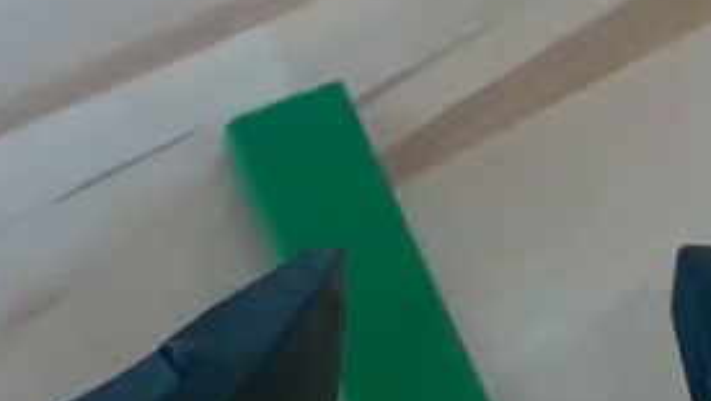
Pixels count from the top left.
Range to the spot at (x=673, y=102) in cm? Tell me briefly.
About 18.9 cm.
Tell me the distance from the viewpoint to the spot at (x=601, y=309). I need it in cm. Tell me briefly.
Approximately 17.9 cm.
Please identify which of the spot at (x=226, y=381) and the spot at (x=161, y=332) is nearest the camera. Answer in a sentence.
I'd say the spot at (x=226, y=381).
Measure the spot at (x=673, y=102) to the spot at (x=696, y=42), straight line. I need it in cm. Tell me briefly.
Best guess: 1.7 cm.
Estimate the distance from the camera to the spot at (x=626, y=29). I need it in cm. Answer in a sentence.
That's 19.0 cm.
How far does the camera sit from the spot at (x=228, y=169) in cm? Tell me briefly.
17.3 cm, roughly.
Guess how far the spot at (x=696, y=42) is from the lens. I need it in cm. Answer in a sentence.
Its depth is about 19.2 cm.
